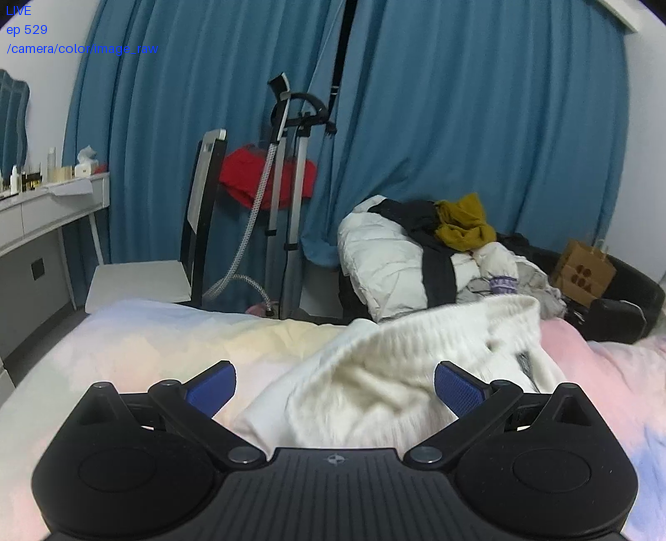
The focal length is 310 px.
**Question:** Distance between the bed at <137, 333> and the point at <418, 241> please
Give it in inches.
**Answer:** 37.9 inches

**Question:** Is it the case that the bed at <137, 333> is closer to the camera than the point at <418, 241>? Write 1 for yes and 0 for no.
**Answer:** 1

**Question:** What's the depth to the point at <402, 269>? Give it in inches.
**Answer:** 37.7 inches

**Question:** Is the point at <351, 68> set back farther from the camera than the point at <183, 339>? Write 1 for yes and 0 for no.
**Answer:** 1

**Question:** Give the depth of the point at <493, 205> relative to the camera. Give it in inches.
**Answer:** 54.6 inches

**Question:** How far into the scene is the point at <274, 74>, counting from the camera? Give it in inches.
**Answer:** 45.5 inches

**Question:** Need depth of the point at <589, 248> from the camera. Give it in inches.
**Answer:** 47.9 inches

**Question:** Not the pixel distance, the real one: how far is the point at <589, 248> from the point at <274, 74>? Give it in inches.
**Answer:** 69.9 inches

